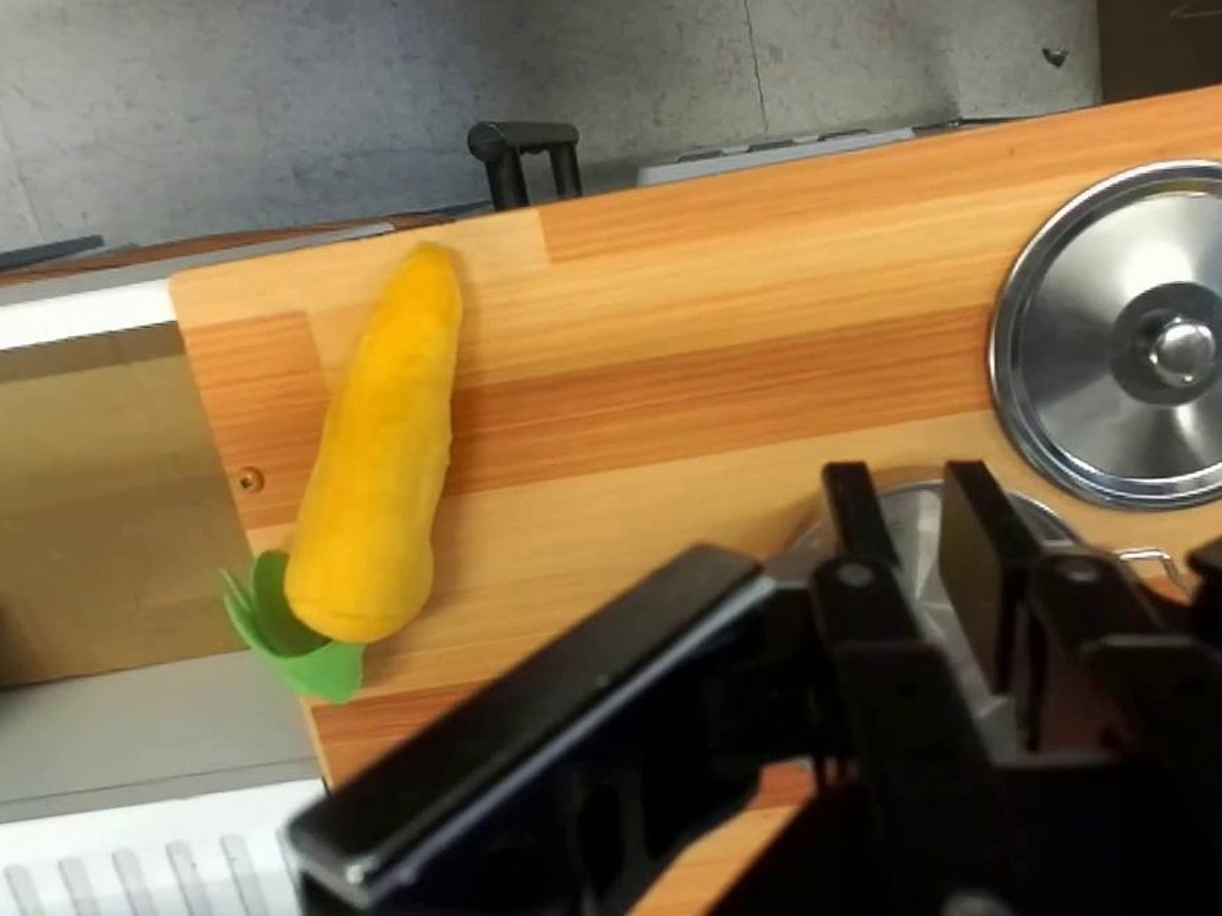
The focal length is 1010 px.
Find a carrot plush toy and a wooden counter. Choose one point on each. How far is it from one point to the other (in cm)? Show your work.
Carrot plush toy: pixel (379, 446), depth: about 25.9 cm
Wooden counter: pixel (725, 393), depth: about 28.9 cm
Offset across the image: about 8.9 cm
Depth offset = 28.9 - 25.9 = 3.0 cm
Total distance = sqrt(offset across the image^2 + depth offset^2) = sqrt(8.9^2 + 3.0^2) = 9.4 cm
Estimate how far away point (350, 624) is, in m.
0.26
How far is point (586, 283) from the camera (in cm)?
28.0
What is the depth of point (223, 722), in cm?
36.7
